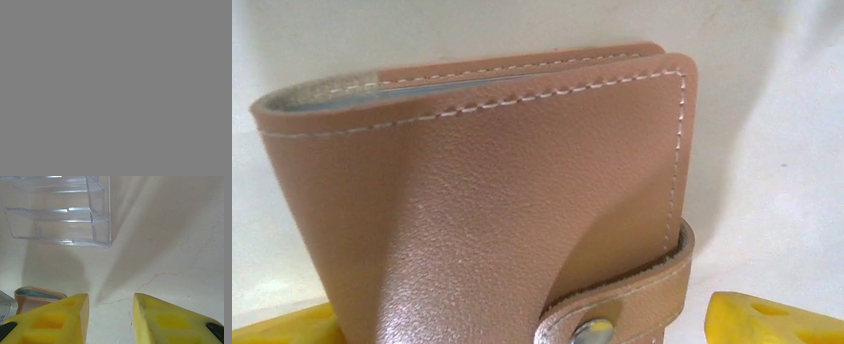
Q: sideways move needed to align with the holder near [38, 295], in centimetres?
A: left by 10.7 cm
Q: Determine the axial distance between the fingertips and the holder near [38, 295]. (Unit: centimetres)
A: 13.6 cm
